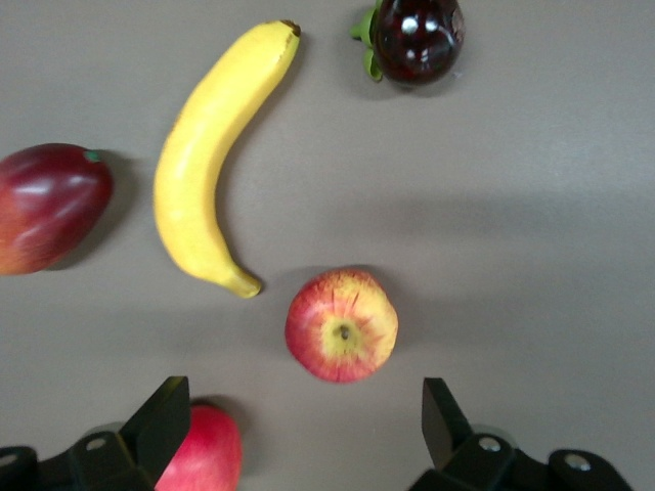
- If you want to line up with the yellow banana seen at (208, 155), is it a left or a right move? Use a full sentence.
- Horizontally, the yellow banana seen at (208, 155) is offset from the gripper to the left.
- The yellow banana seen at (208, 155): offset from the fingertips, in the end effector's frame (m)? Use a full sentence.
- You'd move 0.071 meters to the left, 0.115 meters up and 0.107 meters forward.
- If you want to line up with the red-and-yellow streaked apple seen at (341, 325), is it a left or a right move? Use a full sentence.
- Horizontally, the red-and-yellow streaked apple seen at (341, 325) is offset from the gripper to the right.
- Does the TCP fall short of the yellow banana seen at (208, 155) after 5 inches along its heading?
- No
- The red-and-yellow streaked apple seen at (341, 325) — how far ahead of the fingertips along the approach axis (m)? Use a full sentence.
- In the gripper's forward direction, the gap from the tips to the red-and-yellow streaked apple seen at (341, 325) measures 0.082 meters.
